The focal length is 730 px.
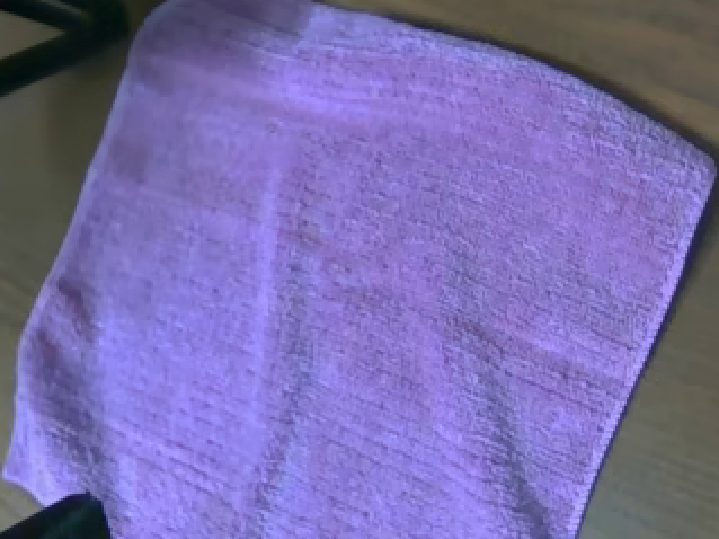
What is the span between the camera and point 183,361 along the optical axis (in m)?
0.365

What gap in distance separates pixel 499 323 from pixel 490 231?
0.132ft

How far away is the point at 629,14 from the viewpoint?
308 millimetres

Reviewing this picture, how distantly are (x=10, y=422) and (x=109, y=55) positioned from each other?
0.207 metres

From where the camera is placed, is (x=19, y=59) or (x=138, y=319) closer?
(x=19, y=59)

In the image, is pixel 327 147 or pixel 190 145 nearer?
pixel 327 147

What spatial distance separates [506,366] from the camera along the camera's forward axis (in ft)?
0.987

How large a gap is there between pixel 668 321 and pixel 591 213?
2.10 inches

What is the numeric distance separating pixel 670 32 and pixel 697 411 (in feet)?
0.519

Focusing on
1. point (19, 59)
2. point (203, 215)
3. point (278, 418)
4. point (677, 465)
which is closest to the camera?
point (677, 465)

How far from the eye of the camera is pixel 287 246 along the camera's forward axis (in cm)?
35.2

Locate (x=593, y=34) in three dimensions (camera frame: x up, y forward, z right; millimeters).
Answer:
(103, 313, 103)

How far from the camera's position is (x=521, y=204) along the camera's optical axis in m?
0.307

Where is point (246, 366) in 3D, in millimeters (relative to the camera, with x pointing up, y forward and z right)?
(-46, 350, -52)

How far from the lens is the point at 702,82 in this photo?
11.43 inches

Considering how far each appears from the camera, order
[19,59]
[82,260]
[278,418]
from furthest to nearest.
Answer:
[82,260]
[278,418]
[19,59]

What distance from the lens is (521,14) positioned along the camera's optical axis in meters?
0.328

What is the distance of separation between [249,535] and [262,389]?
0.066m

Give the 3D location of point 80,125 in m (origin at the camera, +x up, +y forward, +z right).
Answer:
(0.080, 0.423, -0.153)

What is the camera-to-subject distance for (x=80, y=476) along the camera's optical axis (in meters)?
0.378

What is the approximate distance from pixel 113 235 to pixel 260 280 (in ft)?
0.314

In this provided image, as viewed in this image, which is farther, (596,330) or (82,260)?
(82,260)

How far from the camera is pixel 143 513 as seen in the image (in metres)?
0.360
